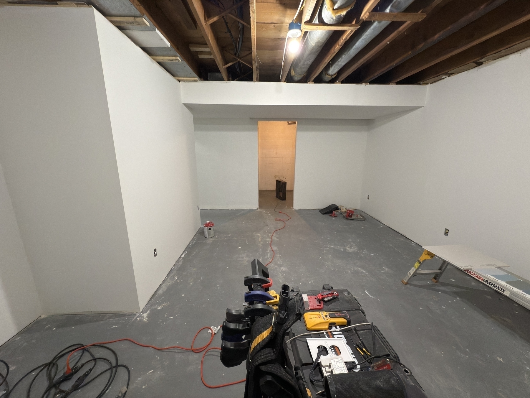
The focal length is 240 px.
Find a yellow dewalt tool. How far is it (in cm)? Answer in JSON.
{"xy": [325, 320], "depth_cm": 102.5}
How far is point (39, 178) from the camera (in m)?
1.33
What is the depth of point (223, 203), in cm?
383.5
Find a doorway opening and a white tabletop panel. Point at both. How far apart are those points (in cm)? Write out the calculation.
Doorway opening: pixel (275, 162), depth ≈ 501.9 cm
White tabletop panel: pixel (465, 257), depth ≈ 167.2 cm
Difference across the image ≈ 168.1 cm
Depth difference = 501.9 - 167.2 = 334.7 cm
Straight-line distance = √(difference across the image² + depth difference²) = √(168.1² + 334.7²) = 374.5 cm
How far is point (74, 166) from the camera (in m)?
1.32
